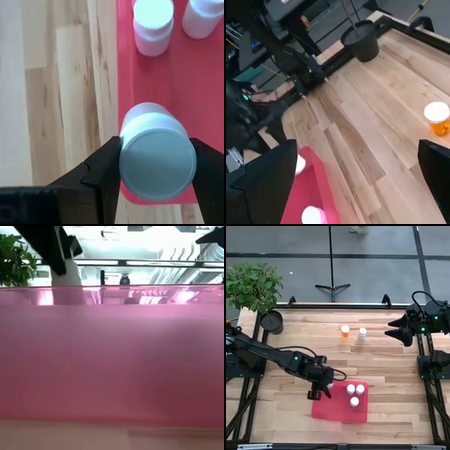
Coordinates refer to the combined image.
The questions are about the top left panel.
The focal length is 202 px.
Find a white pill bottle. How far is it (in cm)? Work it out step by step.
Location: (157, 158)
Endpoints: (120, 151), (195, 151)
Size in pixels = 195 - 120 = 75 px
Actual size: about 3.2 cm
Distance from the camera = focal length * actual size / size in pixels = 202 * 3.2 / 75 = 8.6 cm
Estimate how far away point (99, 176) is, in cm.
6.5
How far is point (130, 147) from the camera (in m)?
0.084
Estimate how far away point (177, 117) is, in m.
0.244
